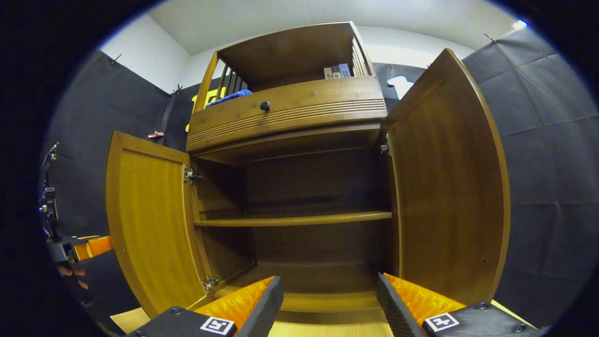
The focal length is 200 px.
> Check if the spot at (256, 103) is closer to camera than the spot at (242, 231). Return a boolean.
true
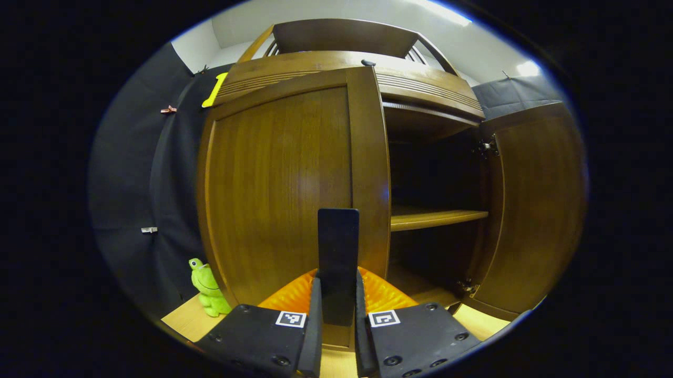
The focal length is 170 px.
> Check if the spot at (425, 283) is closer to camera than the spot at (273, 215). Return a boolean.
false
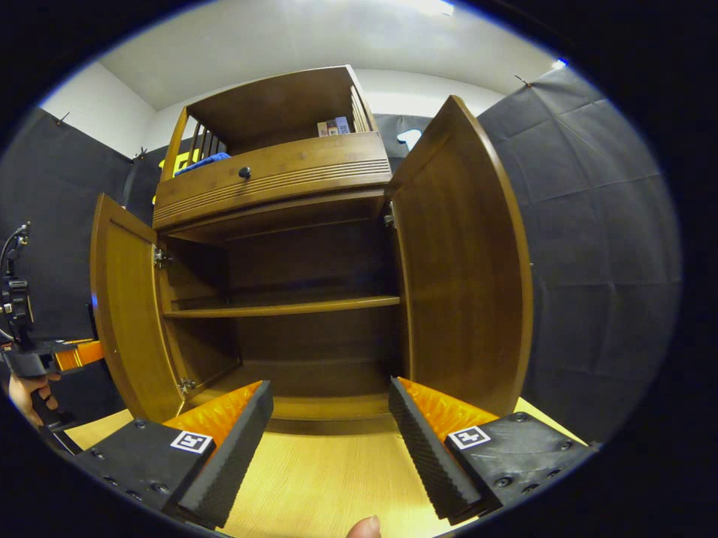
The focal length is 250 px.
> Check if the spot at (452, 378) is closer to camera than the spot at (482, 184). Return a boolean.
false
